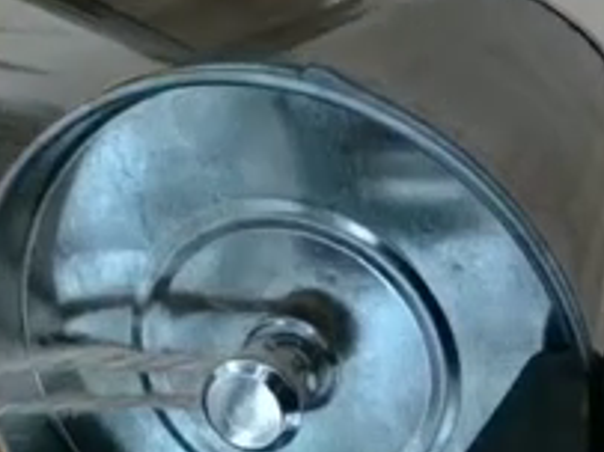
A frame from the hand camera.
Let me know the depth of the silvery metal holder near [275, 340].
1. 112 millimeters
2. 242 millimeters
1
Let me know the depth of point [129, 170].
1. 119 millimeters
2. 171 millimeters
1
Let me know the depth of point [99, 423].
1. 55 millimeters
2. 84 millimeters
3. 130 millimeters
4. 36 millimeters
3
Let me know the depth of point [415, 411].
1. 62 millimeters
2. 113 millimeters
2
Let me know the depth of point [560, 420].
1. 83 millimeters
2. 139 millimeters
1
